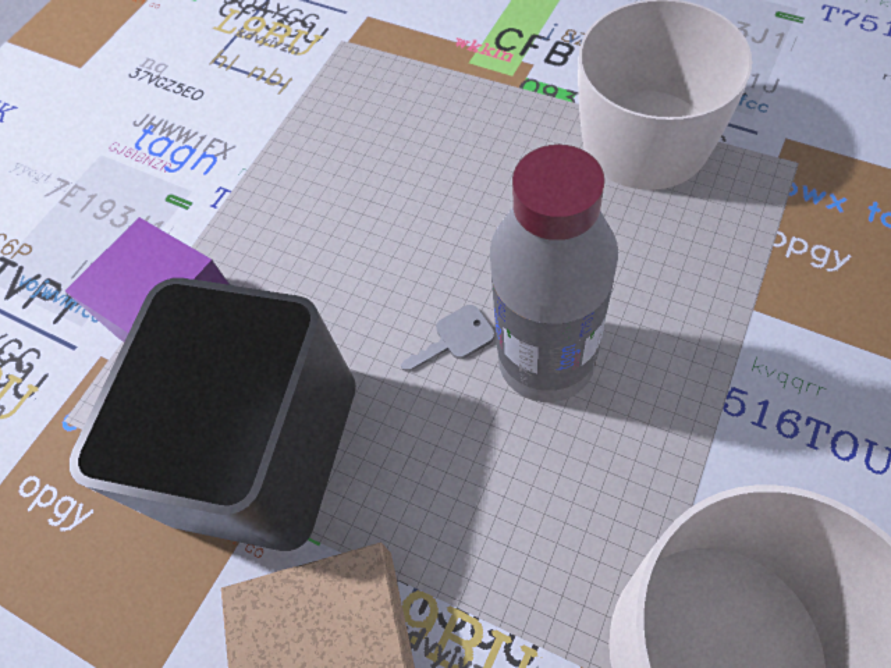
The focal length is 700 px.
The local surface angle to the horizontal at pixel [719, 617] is 0 degrees.
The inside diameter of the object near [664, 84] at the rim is 8.3cm.
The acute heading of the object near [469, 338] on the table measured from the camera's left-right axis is 30 degrees.
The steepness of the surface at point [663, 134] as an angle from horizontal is 87 degrees.
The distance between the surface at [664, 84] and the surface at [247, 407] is 29.8cm.
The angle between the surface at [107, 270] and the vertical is 90 degrees.
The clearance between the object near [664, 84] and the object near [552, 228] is 8.5cm.
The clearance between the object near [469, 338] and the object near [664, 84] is 10.9cm.
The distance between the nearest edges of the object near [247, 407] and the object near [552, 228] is 7.2cm.
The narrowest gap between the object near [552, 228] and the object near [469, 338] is 0.4cm.
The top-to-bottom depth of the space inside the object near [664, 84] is 5.7cm.
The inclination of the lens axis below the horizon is 62 degrees.
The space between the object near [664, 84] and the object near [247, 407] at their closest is 17.4cm.
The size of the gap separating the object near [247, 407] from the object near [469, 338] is 2.4cm.
